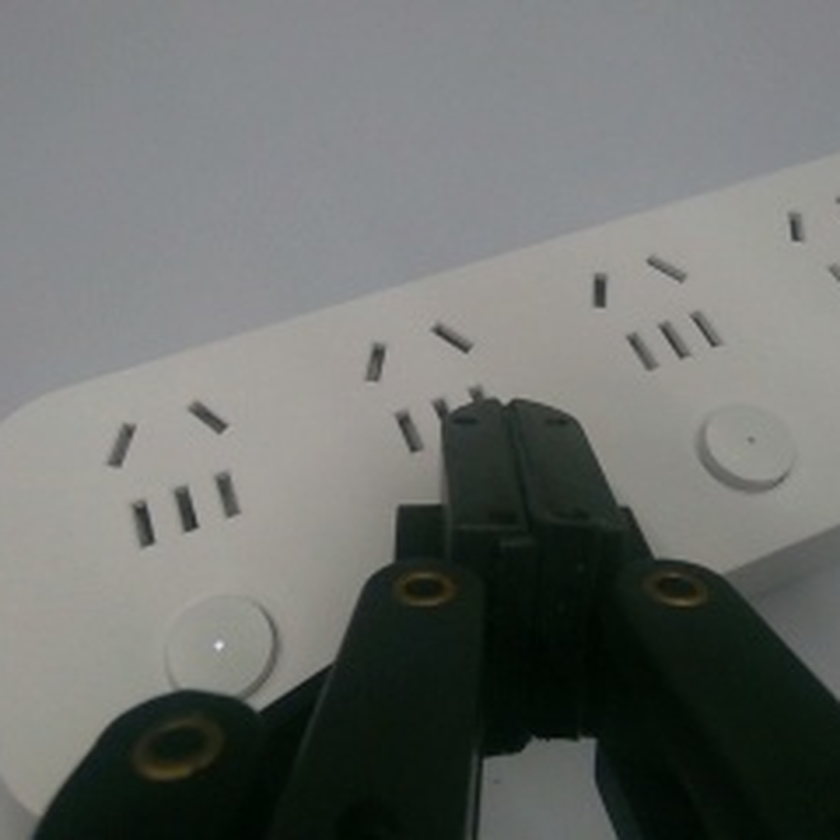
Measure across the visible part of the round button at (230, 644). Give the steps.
Physical size: about 1.5 cm
Opposite edges: (168, 636), (276, 651)
Size in the image = sqrt((276 - 168)^2 + (651 - 636)^2) = 109 px
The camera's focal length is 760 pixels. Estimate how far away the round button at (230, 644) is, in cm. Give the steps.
Distance from the camera = focal length * physical size / size in the image = 760 * 1.5 / 109 = 10.5 cm
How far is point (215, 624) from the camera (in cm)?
10.4
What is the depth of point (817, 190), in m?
0.148
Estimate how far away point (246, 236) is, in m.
0.182
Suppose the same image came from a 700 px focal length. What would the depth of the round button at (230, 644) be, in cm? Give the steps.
Distance from the camera = focal length * physical size / size in the image = 700 * 1.5 / 109 = 9.6 cm
